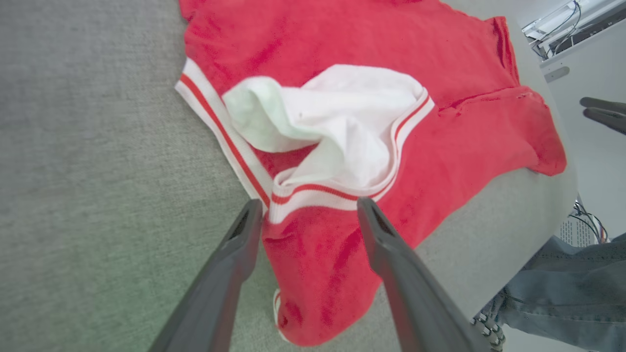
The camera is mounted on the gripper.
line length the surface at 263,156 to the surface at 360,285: 8.8 centimetres
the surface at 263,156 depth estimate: 12.8 centimetres
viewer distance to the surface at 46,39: 10.3 centimetres
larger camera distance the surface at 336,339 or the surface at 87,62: The surface at 336,339
